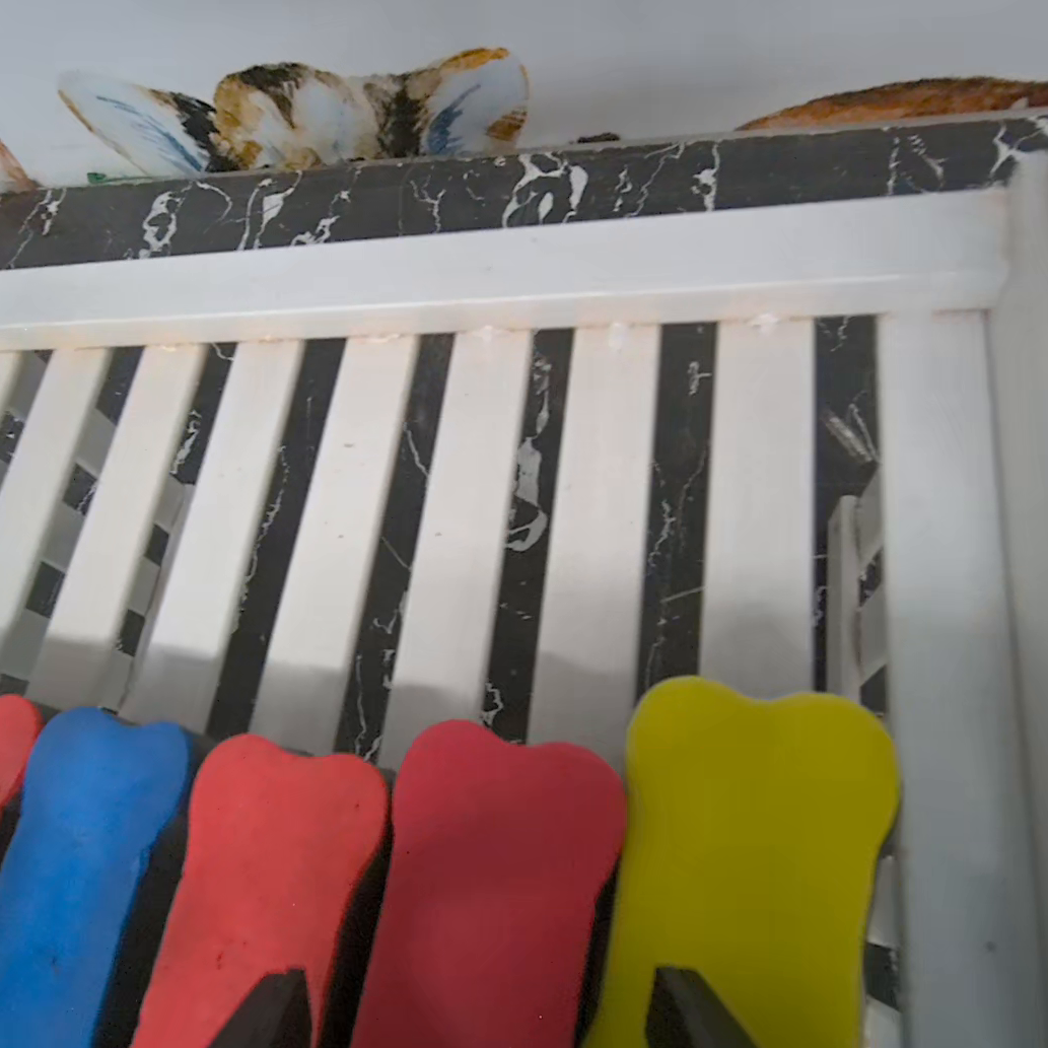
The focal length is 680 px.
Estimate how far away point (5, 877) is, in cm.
12.5
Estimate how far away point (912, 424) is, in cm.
13.4
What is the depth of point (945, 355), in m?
0.137
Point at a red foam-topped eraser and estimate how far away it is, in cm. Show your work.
Location: (485, 843)
Edges: (369, 965), (584, 997)
Size in the image = sqrt((584 - 369)^2 + (997 - 965)^2) = 217 px
True size: about 3.2 cm
Depth = focal length * true size / size in the image = 680 * 3.2 / 217 = 10.0 cm
